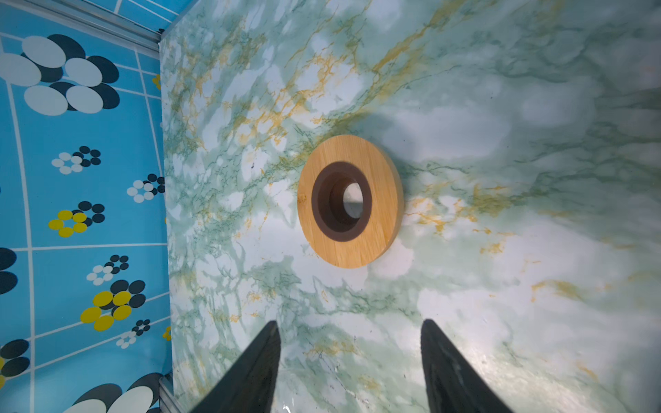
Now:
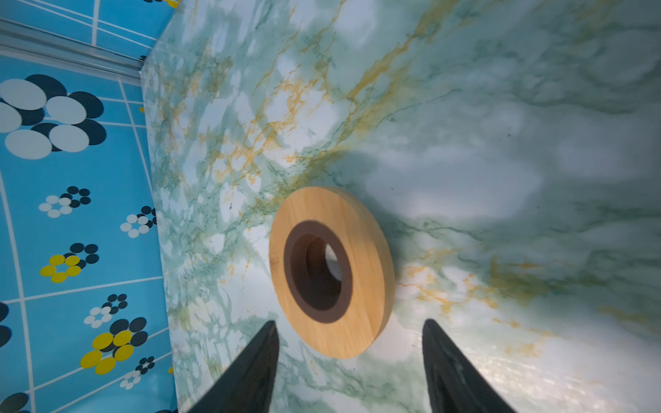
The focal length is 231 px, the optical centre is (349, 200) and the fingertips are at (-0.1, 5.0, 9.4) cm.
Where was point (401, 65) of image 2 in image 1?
[418, 46]
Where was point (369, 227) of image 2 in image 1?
[388, 164]
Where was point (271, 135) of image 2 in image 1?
[300, 101]
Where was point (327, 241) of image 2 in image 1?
[352, 177]
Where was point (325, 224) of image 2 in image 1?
[352, 163]
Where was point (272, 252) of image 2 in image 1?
[301, 192]
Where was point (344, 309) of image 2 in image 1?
[363, 226]
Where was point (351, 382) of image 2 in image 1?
[358, 301]
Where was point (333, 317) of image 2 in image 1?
[353, 235]
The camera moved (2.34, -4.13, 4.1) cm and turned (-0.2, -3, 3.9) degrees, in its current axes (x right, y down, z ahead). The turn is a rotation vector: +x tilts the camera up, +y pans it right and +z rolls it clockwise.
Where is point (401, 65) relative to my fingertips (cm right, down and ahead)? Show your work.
Match in image 1: (418, 46)
Lens distortion: small, but non-square pixels can throw off triangulation
Depth ≈ 12.7 cm
Right of the camera ≈ 2.8 cm
Down from the camera ≈ -7.0 cm
From the fingertips = (right, down, depth) - fingertips = (2.8, -7.0, 12.7) - (-0.1, 5.0, 9.4) = (2.9, -12.0, 3.3) cm
Would closing now pinch that exact spot? no
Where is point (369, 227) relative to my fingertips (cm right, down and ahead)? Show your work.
Match in image 1: (388, 164)
Lens distortion: small
Without the rotation = (388, 164) rotated by (0.2, 3, -3.9) degrees = (398, 160)
Disparity in y = 160 - 227 = -67 px
Pixels from centre = 160 - 200 = -40 px
Depth = (focal length · move down - pixels from centre · move ahead) / disparity = (231 · (-4.13) - (-40) · 4.1) / (-67) = (-954.03 - (-164)) / (-67) = -790.03 / (-67) = 11.8 cm
Right of the camera = (x - centre x) · depth / focal length = (369 - 349) · 11.8 / 231 = 1.0 cm
Down from the camera = (y - centre y) · depth / focal length = (227 - 200) · 11.8 / 231 = 1.4 cm
From the fingertips = (right, down, depth) - fingertips = (1.0, 1.4, 11.8) - (-0.1, 5.0, 9.4) = (1.1, -3.6, 2.4) cm
Would closing now pinch that exact spot? no
